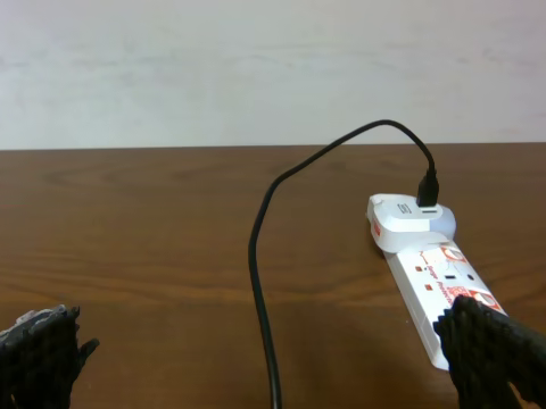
If this photo were rotated 90 degrees clockwise, would the white adapter end up nearer the bottom or top?
Bottom
If this photo were cropped to just its right half, would most of the black plug survive the crop?
Yes
